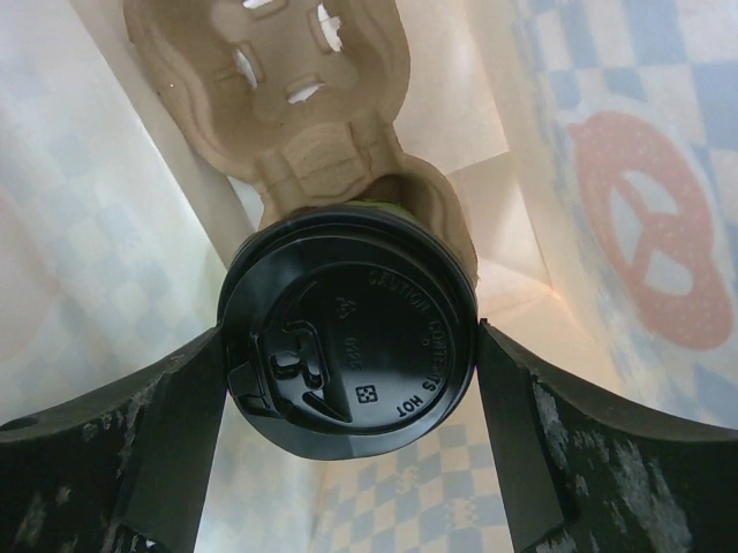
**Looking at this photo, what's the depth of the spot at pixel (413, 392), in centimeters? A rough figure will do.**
14 centimeters

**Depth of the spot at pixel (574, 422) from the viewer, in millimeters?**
77 millimeters

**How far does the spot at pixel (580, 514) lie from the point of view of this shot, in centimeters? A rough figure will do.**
8 centimeters

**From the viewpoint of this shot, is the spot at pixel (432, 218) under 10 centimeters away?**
no

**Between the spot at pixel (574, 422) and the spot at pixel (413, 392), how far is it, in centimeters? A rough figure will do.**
7 centimeters

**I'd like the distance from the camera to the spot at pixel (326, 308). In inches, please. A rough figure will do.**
5 inches

